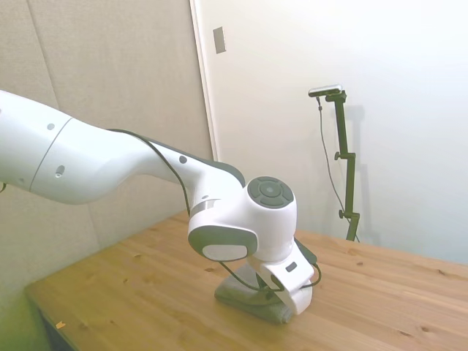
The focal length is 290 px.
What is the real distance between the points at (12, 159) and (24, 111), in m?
0.056
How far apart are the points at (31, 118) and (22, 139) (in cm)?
2.8
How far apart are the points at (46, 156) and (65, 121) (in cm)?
4.8
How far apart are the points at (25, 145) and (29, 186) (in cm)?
5.3
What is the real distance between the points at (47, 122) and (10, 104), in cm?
4.0
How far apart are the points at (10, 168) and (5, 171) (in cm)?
0.9
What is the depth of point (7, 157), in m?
0.320
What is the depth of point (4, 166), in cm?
32.4
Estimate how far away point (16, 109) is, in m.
0.327
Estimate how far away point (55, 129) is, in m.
0.340
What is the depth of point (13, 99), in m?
0.334
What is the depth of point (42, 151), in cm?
32.8
